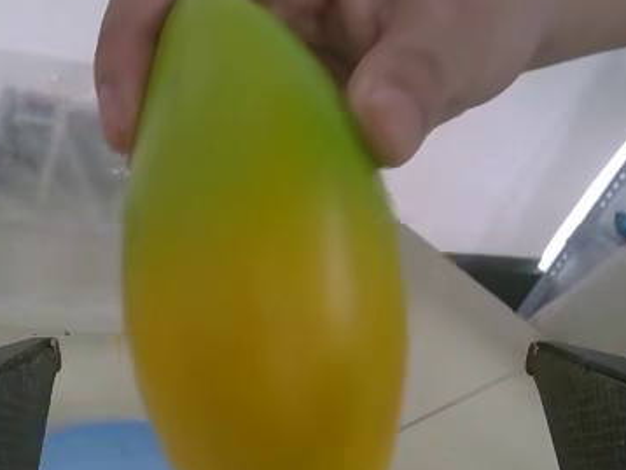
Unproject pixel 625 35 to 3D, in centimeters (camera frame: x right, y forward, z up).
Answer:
(10.5, 25.5, 6.7)

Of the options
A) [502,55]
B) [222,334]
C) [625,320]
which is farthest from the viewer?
[625,320]

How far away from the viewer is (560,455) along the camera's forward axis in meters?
0.096

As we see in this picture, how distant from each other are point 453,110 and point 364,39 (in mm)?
39

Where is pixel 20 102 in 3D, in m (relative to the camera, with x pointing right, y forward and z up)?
(-0.216, 0.501, 0.099)

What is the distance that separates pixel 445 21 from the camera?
6.71 inches

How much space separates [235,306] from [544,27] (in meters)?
0.164

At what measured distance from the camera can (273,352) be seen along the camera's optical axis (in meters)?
0.097

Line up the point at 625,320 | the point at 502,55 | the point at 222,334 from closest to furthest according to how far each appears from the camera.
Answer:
the point at 222,334 → the point at 502,55 → the point at 625,320

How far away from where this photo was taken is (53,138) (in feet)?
1.568

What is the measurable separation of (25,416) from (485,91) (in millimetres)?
143

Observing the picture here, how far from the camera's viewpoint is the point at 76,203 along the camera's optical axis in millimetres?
454

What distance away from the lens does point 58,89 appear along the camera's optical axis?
21.31 inches

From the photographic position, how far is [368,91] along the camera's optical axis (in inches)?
5.43

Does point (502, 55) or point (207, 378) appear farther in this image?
point (502, 55)

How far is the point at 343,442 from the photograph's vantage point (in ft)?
0.329

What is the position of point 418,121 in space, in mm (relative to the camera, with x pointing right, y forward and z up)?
(20, 143, 22)

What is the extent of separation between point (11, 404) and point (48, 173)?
415mm

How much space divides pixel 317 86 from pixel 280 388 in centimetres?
5.6

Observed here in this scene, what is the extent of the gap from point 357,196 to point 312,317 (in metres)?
0.025

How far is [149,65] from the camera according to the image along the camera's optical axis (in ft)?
0.524

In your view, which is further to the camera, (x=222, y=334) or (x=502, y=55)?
(x=502, y=55)
